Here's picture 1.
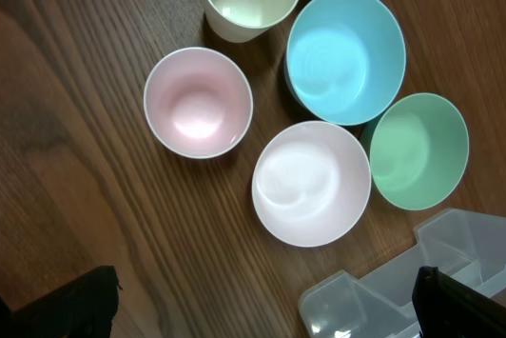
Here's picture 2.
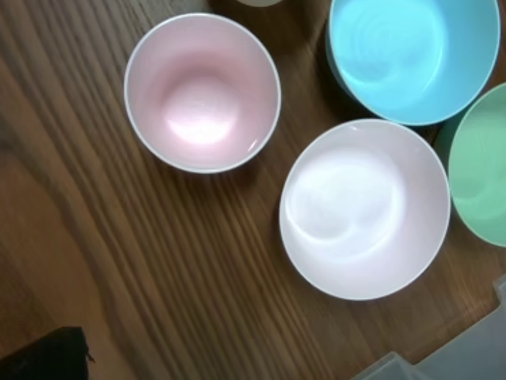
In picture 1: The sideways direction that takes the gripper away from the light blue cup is left.
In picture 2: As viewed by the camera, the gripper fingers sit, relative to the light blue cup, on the left.
